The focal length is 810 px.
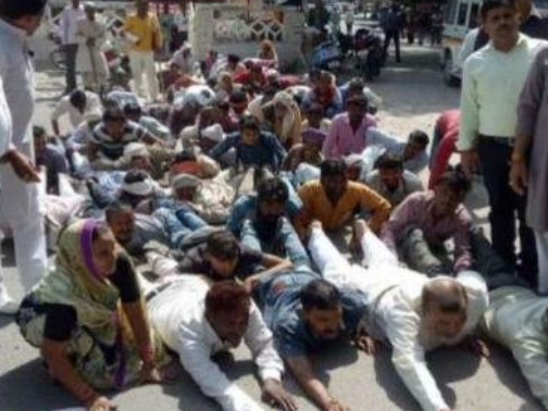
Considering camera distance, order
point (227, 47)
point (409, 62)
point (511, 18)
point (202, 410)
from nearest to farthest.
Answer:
point (202, 410)
point (511, 18)
point (227, 47)
point (409, 62)

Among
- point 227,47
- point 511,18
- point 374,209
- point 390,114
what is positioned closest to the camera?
point 511,18

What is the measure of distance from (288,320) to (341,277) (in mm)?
835

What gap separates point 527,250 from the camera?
494 centimetres

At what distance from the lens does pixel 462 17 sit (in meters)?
16.3

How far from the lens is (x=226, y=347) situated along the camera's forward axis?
3974 mm

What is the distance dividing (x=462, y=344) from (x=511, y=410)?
661mm

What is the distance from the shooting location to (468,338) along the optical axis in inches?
164

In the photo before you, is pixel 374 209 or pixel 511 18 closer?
pixel 511 18

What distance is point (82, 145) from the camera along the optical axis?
7.72 meters

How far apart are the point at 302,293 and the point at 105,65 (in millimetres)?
10577

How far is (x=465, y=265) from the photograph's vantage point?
4.89m

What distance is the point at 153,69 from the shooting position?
1267cm

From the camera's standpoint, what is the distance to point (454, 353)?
415cm

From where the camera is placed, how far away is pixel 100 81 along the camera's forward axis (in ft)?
44.8

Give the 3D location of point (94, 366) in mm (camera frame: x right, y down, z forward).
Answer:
(-804, 724, 3607)

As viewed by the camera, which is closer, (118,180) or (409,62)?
(118,180)

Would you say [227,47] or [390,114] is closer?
[390,114]

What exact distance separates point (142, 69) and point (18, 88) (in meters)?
8.54

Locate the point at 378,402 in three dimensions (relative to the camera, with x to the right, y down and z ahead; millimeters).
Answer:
(473, 892, 3631)

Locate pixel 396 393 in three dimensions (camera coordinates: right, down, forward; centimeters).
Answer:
(57, 87, 371)

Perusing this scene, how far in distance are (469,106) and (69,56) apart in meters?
9.50

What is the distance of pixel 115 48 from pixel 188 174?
1027cm
